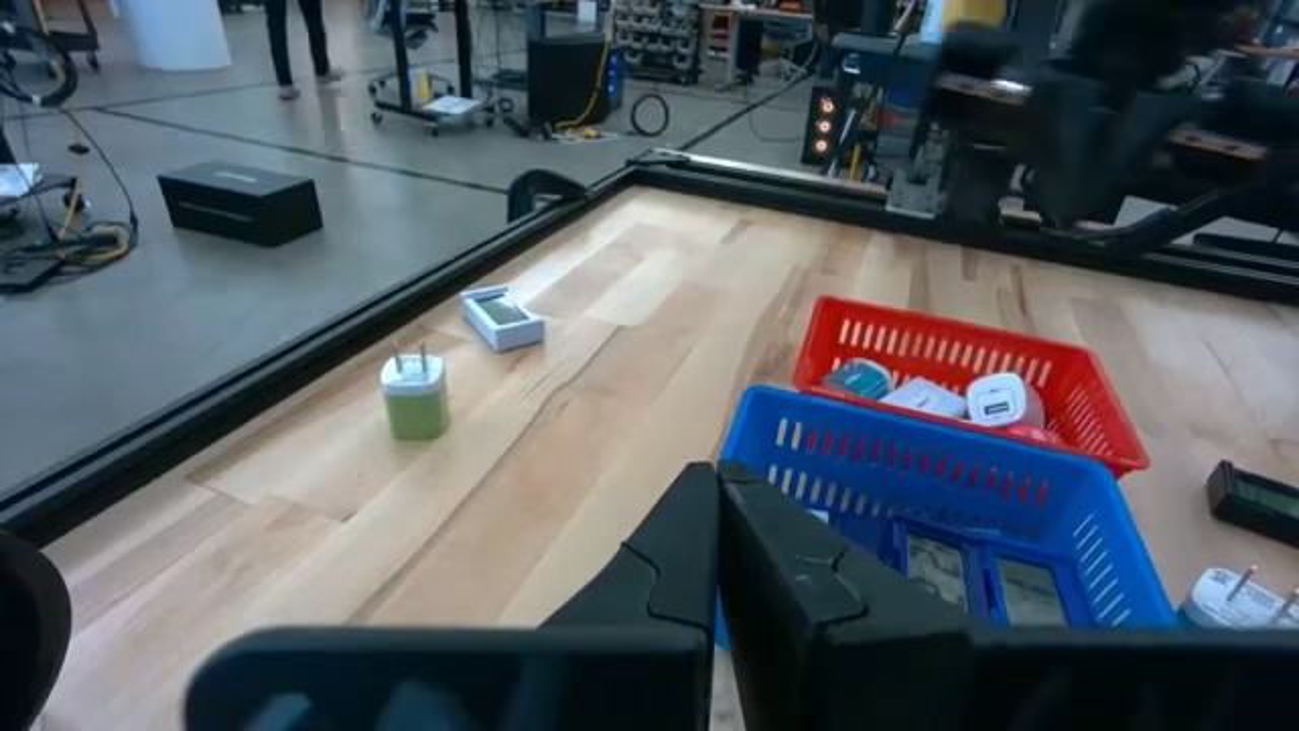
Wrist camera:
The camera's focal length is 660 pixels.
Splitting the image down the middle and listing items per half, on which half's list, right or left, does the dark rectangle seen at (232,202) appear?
Left.
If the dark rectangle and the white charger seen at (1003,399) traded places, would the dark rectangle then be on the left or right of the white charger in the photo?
Right.
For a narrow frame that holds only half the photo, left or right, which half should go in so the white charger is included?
Right.
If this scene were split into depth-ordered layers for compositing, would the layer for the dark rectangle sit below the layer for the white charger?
Yes.
